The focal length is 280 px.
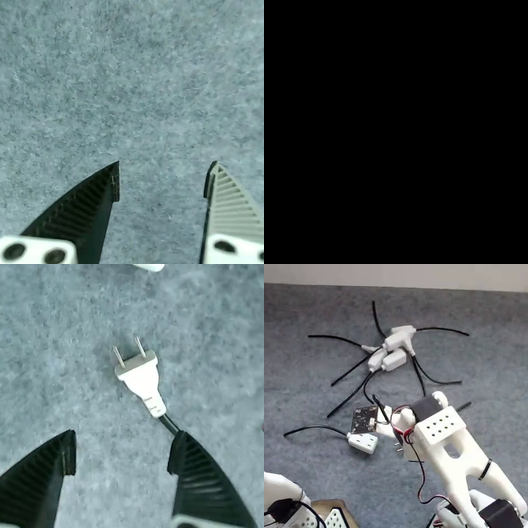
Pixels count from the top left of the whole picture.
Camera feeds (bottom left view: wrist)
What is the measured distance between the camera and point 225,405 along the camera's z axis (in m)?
0.204

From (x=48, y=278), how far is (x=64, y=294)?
1.2 centimetres

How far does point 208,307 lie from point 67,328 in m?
0.084

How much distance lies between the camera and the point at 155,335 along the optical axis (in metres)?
0.174

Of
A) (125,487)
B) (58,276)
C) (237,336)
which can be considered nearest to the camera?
(58,276)

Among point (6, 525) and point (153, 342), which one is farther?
point (153, 342)

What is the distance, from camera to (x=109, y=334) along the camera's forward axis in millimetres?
169

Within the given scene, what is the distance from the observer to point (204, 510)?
85 mm

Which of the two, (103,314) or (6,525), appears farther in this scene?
(103,314)

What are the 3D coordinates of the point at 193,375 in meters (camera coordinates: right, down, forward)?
(0.040, -0.014, 0.190)

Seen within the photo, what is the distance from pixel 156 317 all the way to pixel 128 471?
0.117 meters

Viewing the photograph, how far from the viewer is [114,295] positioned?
0.523 ft

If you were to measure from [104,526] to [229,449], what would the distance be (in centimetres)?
12.2

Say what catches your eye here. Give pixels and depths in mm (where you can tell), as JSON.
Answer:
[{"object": "black cord", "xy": [169, 424]}, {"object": "plug", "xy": [140, 376], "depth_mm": 179}]

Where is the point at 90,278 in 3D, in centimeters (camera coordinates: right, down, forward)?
(-2.3, -6.5, 15.3)

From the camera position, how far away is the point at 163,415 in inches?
7.86

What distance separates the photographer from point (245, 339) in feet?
0.606

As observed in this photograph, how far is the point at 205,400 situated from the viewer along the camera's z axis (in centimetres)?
20.0
